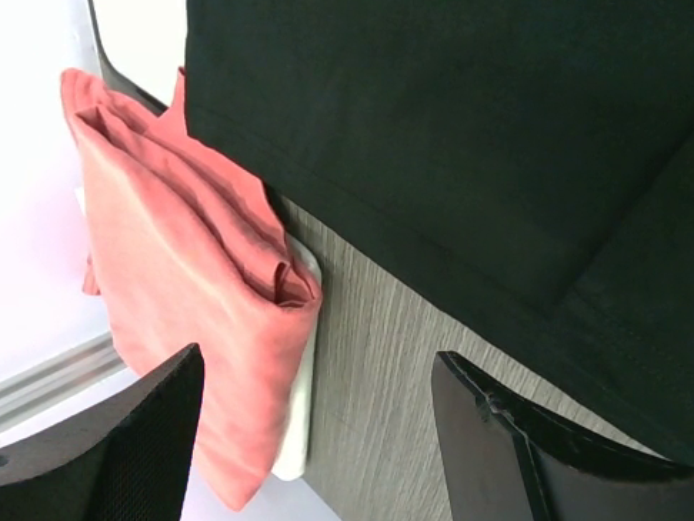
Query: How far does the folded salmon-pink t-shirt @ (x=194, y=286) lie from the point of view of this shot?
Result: The camera is 12.1 inches from the folded salmon-pink t-shirt @ (x=194, y=286).
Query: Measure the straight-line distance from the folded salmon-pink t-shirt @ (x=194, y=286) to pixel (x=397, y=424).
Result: The distance is about 5.4 inches.
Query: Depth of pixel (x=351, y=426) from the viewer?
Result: I'd estimate 13.7 inches.
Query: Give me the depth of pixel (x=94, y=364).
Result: About 20.9 inches from the camera.
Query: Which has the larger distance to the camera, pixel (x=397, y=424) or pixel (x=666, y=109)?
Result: My answer is pixel (x=397, y=424).
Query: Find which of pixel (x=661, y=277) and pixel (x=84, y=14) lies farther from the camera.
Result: Pixel (x=84, y=14) lies farther out.
